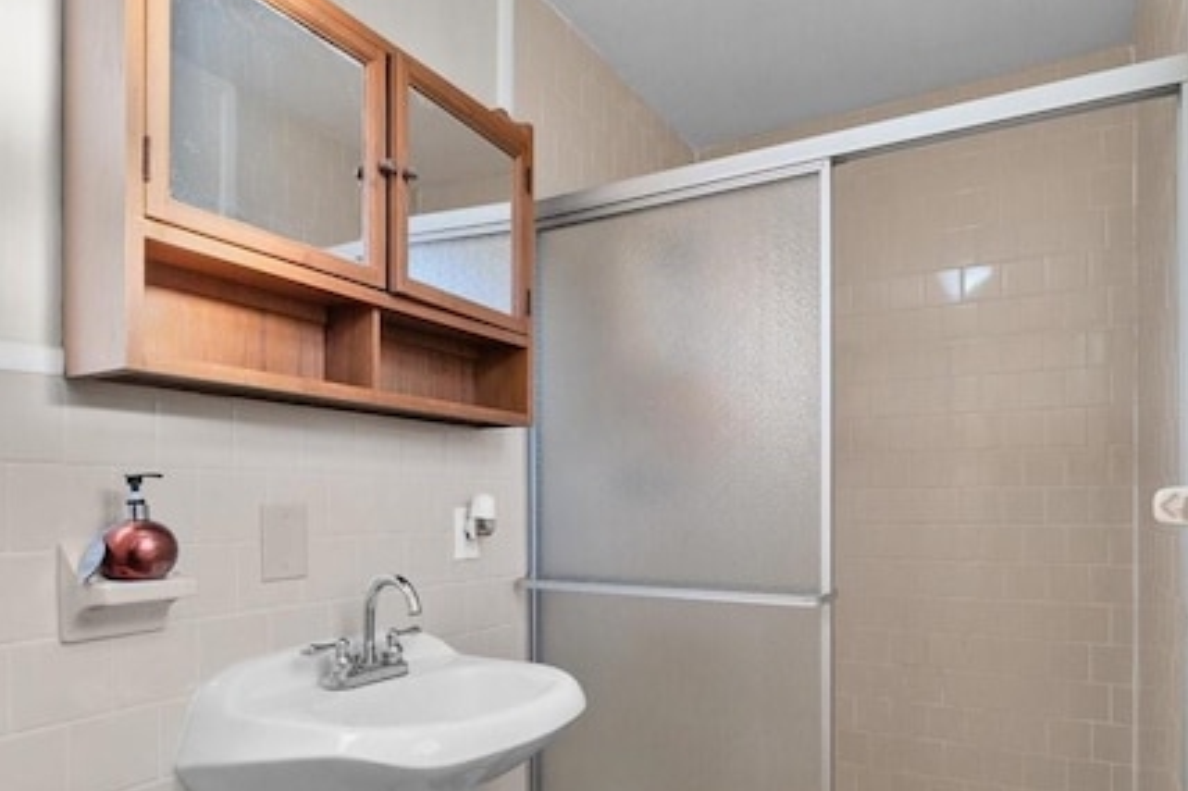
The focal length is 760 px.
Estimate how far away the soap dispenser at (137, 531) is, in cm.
103.7
